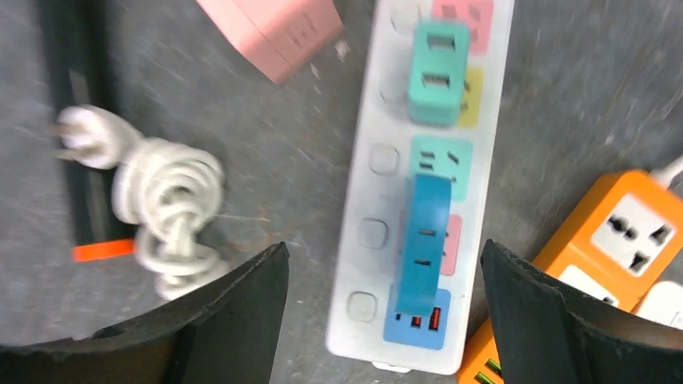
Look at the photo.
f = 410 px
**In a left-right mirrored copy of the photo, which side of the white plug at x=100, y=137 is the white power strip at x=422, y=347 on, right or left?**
left

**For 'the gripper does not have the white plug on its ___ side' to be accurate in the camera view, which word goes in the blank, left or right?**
right

